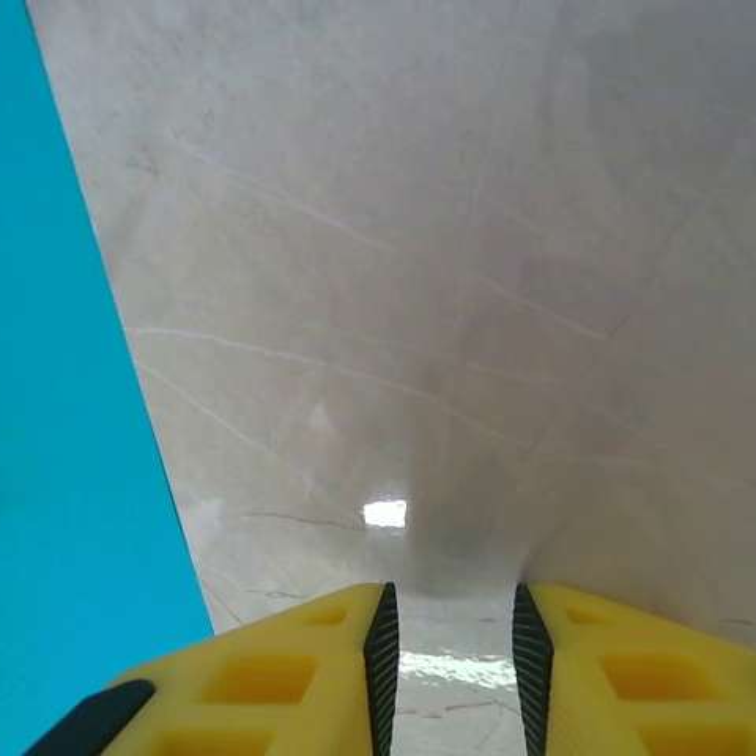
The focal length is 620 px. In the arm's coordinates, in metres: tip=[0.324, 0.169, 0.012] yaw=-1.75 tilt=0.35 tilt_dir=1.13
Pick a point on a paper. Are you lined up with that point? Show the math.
Paper: pixel (29, 474)
Going straight down, the gripper lands at: (461, 602)
Gap right in the picture ~ -0.085 m
Gap up in the picture ~ 0.009 m
Picture right, in the arm's axes = (cos(yaw), sin(yaw)) = (cos(-1.75), sin(-1.75)) = (-0.178, -0.984)
Picture up, in the arm's axes = (-sin(yaw), cos(yaw)) = (0.984, -0.178)
Move = gap right * picture right + gap up * picture up = -0.085 * (-0.178, -0.984) + 0.009 * (0.984, -0.178) = (0.024, 0.082) m
Target = tip + move = (0.324, 0.169) + (0.024, 0.082) = (0.348, 0.251) m
Length of the move = sqrt(0.024**2 + 0.082**2) = 0.085 m
Lined up (within 0.02 m)? 0.085 >= 0.02, so no
